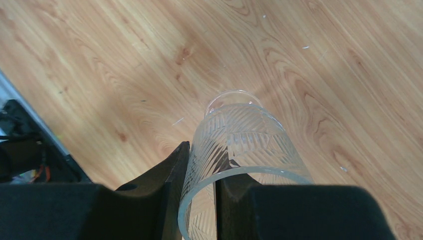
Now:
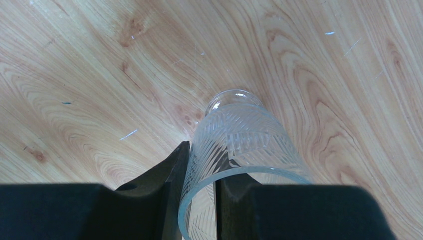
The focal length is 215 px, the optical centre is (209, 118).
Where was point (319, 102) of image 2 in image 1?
[306, 94]
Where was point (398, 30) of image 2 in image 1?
[354, 42]
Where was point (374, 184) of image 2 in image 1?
[366, 163]
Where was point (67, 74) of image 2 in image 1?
[145, 82]
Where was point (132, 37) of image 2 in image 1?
[183, 58]
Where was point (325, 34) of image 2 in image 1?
[303, 48]
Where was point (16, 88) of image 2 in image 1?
[117, 93]
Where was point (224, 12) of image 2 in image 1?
[236, 40]
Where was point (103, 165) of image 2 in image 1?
[160, 144]
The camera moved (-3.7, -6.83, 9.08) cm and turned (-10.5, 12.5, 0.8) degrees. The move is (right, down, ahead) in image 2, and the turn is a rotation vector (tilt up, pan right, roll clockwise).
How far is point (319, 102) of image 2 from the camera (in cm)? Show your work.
Match in image 1: (306, 94)
Lens distortion: small
Without the rotation = (306, 94) rotated by (10.5, -12.5, -0.8) degrees = (256, 55)
Disparity in x = 256 - 319 = -63 px
Pixels from centre = 256 - 209 = 47 px
Depth = (focal length * move right - pixels from centre * move ahead) / disparity = (215 * (-3.7) - 47 * 9.08) / (-63) = (-795.5 - 426.76) / (-63) = -1222.26 / (-63) = 19.4 cm
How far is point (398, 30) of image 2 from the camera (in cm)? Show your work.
Match in image 1: (354, 42)
Lens distortion: small
Without the rotation = (354, 42) rotated by (10.5, -12.5, -0.8) degrees = (301, 4)
Disparity in x = 301 - 398 = -97 px
Pixels from centre = 301 - 209 = 92 px
Depth = (focal length * move right - pixels from centre * move ahead) / disparity = (215 * (-3.7) - 92 * 9.08) / (-97) = (-795.5 - 835.36) / (-97) = -1630.86 / (-97) = 16.8 cm
